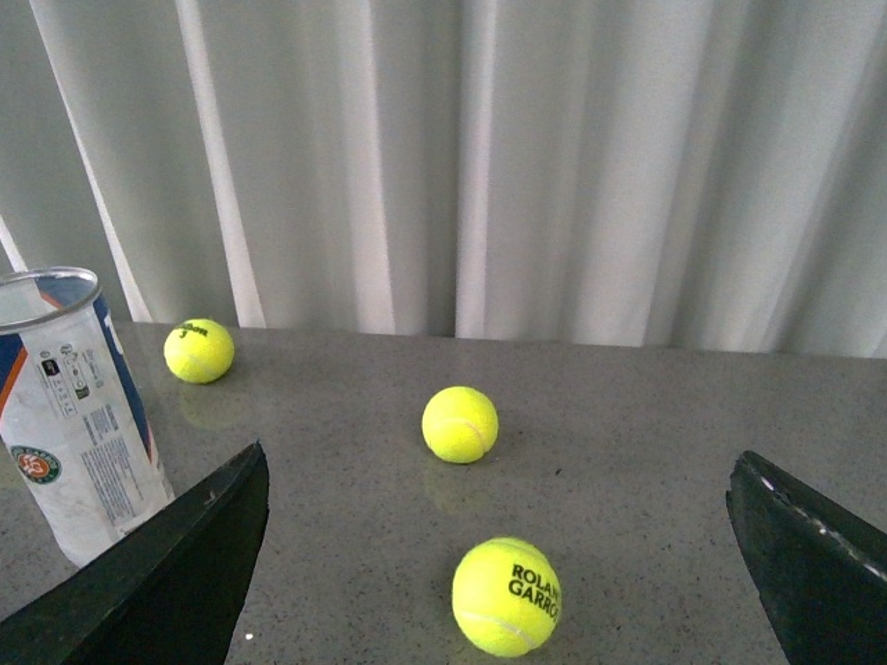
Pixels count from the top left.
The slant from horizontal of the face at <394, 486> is 0°.
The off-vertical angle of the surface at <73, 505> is 9°.
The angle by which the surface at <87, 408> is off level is 89°.
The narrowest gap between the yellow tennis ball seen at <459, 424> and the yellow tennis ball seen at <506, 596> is 0.126 m.
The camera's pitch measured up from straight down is 61°.
